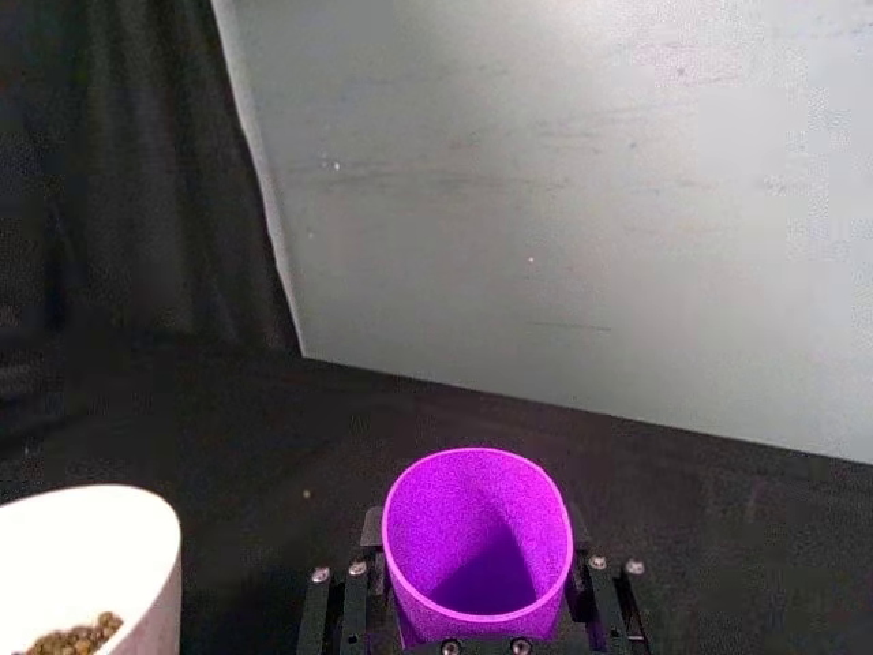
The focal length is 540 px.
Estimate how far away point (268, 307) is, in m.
0.95
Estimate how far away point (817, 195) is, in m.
0.54
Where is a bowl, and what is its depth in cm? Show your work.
Position in the image: (86, 551)
Endpoints: (90, 486), (90, 622)
Size in the image = 622 - 486 = 136 px
Real size ≈ 6.4 cm
Depth = focal length * real size / size in the image = 540 * 6.4 / 136 = 25.4 cm
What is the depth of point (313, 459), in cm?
39.3
